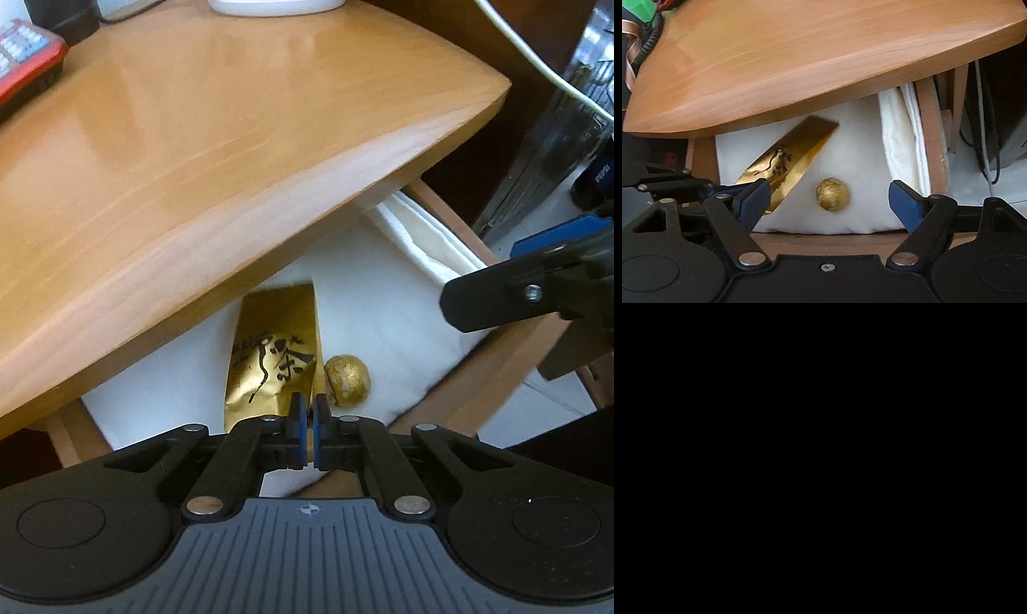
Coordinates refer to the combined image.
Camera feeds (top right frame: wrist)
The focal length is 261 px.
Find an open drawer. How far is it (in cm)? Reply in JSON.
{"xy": [936, 152], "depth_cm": 20.2}
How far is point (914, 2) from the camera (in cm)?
16.3
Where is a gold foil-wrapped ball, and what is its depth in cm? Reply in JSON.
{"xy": [832, 194], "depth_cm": 28.0}
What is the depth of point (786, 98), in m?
0.184
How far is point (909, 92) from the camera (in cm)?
23.7
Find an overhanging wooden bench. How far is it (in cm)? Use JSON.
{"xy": [828, 10], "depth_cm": 19.2}
